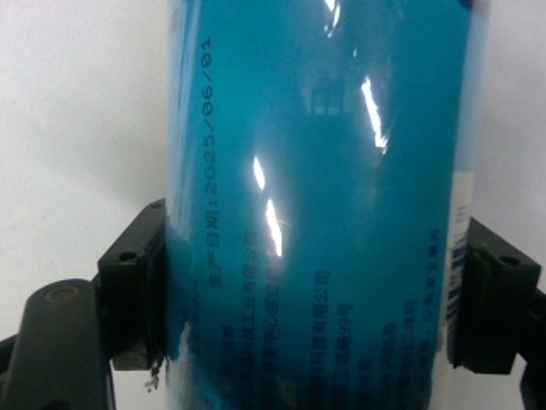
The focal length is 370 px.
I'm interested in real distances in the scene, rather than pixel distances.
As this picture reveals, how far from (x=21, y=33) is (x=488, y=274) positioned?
0.450ft

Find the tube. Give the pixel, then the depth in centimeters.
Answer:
(326, 187), 5.2 centimeters

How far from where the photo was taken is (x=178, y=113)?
0.061m

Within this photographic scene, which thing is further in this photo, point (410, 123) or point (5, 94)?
point (5, 94)

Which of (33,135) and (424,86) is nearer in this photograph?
(424,86)

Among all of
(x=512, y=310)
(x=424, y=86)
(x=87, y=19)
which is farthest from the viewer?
(x=87, y=19)

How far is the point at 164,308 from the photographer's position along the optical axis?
0.074 meters

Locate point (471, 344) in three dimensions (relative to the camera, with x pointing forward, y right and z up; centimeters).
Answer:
(7.3, 3.9, -2.7)

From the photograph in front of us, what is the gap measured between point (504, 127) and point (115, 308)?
115 millimetres

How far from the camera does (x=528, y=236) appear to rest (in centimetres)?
11.6

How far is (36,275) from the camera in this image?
0.387 feet

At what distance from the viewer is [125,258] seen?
0.069m

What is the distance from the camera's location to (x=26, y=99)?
11.0 centimetres

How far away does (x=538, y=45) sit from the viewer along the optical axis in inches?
4.25

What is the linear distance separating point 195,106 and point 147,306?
0.038m

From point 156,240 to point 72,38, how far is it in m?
0.075

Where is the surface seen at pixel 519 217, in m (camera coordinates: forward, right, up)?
(0.115, 0.075, -0.004)

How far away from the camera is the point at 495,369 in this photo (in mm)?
74
